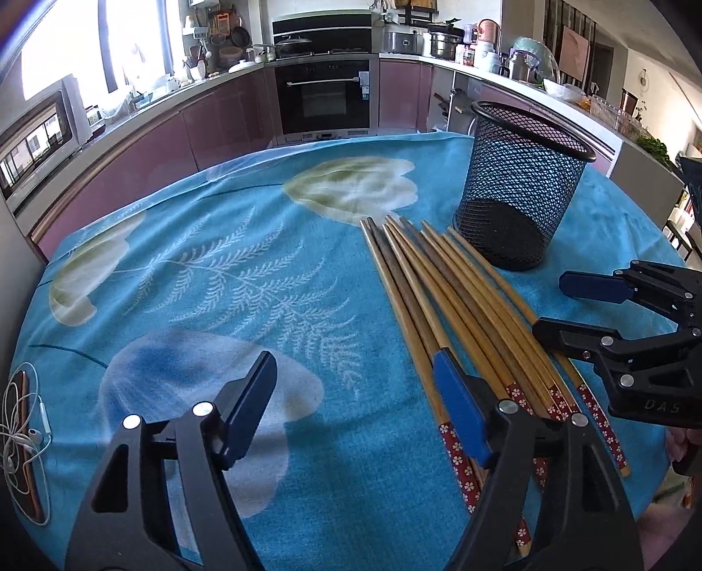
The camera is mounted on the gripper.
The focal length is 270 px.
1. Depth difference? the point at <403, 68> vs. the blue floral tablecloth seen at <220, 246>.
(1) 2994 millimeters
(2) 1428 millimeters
(2) 1428 millimeters
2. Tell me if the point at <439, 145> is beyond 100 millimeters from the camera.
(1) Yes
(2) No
(1) Yes
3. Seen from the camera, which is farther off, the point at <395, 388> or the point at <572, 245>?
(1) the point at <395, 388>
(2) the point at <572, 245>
(2) the point at <572, 245>
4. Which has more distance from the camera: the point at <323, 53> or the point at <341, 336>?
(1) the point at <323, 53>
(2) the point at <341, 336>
(1) the point at <323, 53>
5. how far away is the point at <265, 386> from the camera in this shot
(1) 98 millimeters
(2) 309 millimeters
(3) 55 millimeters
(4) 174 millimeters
(1) 98 millimeters
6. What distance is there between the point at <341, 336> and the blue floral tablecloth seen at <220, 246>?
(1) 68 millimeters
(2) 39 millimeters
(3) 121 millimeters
(3) 121 millimeters
